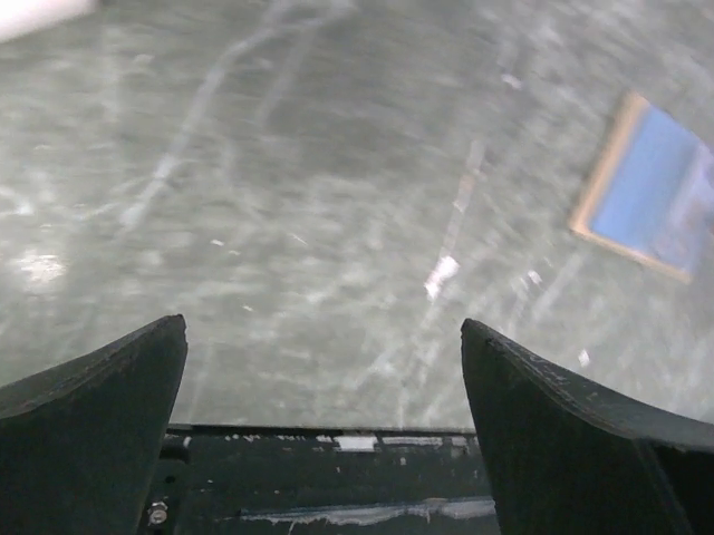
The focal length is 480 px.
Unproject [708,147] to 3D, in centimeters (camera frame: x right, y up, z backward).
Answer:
(28.3, 9.7, -39.4)

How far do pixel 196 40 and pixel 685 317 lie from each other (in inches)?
18.49

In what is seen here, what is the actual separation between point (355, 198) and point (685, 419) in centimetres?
22.9

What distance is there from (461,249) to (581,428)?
0.860 ft

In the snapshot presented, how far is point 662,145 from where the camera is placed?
37.3cm

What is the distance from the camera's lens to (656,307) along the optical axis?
43.2 cm

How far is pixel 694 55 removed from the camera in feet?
1.172

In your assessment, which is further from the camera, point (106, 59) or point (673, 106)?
point (673, 106)

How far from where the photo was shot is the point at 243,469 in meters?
0.318

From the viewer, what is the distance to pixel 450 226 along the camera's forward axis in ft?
1.058

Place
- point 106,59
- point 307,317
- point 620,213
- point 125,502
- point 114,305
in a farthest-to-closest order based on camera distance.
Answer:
point 620,213
point 307,317
point 114,305
point 106,59
point 125,502

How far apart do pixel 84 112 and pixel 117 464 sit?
0.610 ft

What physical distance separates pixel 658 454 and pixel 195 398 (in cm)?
27.6

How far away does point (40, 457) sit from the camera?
0.075 meters

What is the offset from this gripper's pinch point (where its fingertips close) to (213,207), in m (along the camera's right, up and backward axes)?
(-0.067, 0.051, -0.112)

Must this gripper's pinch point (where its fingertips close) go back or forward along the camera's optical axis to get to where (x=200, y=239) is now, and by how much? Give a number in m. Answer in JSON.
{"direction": "forward", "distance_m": 0.114}

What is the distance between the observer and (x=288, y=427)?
0.324 metres

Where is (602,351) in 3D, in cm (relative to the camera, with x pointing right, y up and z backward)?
(21.3, -7.3, -42.3)

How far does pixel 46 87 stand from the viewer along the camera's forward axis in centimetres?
21.5

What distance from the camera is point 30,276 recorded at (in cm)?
23.6

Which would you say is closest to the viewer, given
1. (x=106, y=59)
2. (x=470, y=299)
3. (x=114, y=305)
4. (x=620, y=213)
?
(x=106, y=59)

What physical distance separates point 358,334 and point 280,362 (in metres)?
0.055

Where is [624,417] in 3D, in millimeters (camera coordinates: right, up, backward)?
(42, -24, -76)

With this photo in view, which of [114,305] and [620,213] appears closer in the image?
[114,305]

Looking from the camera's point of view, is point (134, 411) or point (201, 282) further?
point (201, 282)

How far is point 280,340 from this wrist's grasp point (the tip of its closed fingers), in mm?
159

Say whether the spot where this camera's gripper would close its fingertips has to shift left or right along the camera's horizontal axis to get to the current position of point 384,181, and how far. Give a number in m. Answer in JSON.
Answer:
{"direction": "right", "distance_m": 0.027}
